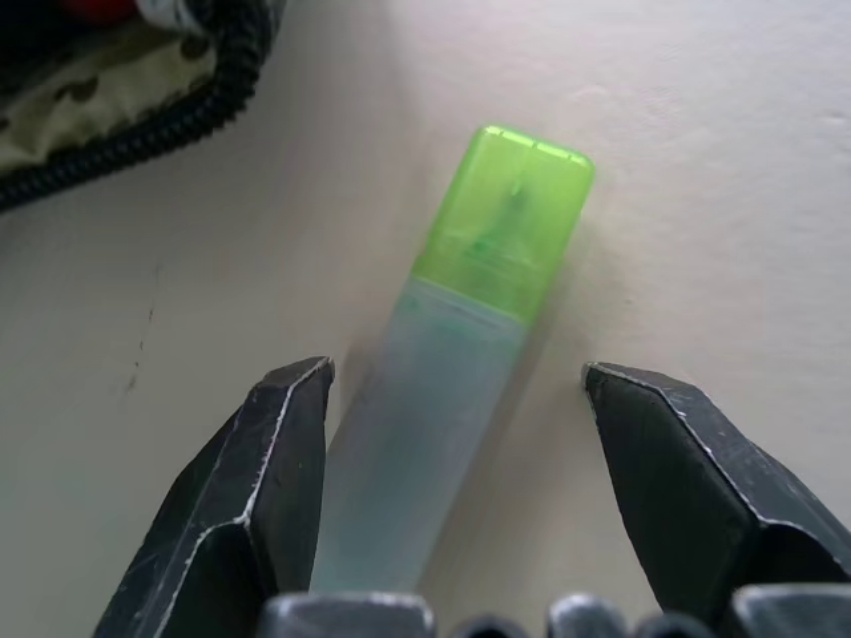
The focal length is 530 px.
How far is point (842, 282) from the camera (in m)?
0.10
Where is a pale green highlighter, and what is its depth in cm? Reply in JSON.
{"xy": [412, 431], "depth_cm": 10.0}
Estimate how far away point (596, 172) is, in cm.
11.0
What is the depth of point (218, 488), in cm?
6.2
